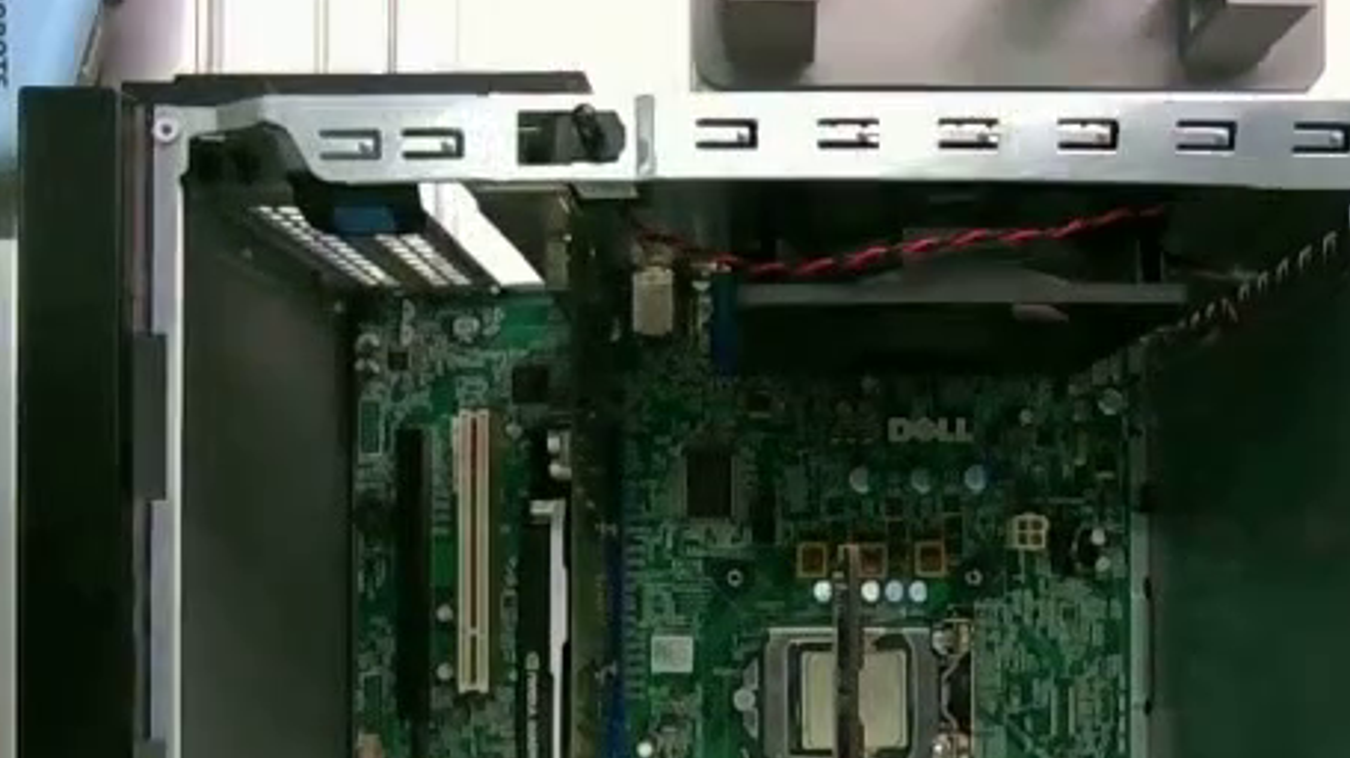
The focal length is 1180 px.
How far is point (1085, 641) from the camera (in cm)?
37.2
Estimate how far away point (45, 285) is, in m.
0.21
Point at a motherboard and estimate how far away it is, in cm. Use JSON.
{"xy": [611, 513], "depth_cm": 34.5}
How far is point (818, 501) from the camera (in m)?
0.37
